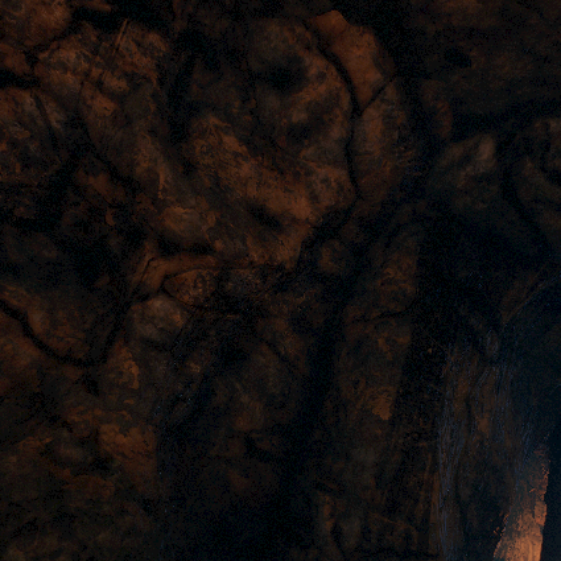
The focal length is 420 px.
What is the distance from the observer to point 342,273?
5.25 metres

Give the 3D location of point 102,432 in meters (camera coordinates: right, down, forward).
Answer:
(-1.29, 1.11, 2.99)

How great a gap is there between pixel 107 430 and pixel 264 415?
80.1 inches

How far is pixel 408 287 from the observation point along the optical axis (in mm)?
4739

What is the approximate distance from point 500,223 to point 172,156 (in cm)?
371

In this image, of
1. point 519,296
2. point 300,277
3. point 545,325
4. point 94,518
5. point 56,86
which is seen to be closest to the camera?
point 94,518

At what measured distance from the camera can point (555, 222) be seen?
4655mm

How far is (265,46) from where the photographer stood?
4133mm

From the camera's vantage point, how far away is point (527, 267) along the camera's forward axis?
5327 mm

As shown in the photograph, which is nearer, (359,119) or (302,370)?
(359,119)

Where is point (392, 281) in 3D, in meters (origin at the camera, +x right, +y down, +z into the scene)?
(1.28, 0.03, 4.85)

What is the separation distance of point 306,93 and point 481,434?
15.1 feet

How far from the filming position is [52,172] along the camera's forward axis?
13.4ft

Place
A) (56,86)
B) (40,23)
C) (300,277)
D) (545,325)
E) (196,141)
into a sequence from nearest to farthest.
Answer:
(40,23) < (56,86) < (196,141) < (300,277) < (545,325)

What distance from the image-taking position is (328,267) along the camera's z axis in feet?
16.6

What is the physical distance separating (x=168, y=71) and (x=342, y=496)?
4.38 metres

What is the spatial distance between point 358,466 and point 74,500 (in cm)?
248

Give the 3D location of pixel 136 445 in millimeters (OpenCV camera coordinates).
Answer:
(-1119, 1291, 3197)

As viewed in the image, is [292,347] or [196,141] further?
[292,347]

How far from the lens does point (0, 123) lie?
3773mm

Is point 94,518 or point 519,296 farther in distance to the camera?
point 519,296

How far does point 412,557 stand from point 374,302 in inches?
100

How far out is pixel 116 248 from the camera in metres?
4.09
